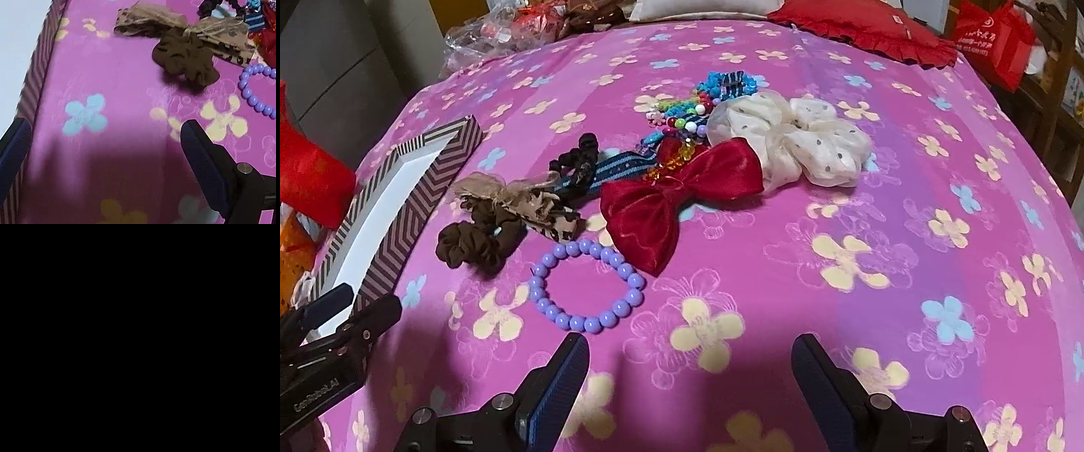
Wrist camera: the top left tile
Question: Is the distance from the camera to the spot at pixel (234, 118) smaller than the distance from the camera to the spot at pixel (253, 14)?
Answer: yes

Question: For this photo, is the spot at pixel (14, 154) or the bedspread at pixel (108, 61) closer to the camera?
Answer: Going with the spot at pixel (14, 154).

Question: distance from camera to the spot at pixel (102, 138)? Answer in centimeters.
Answer: About 16.9 centimetres.

Question: Say the depth of the spot at pixel (16, 193). Answer in centimeters.
Answer: Depth: 13.5 centimetres.

Question: Find the distance between the bedspread at pixel (108, 61) and the spot at pixel (16, 193). Answer in centimeters.
Answer: Estimated: 13.8 centimetres.

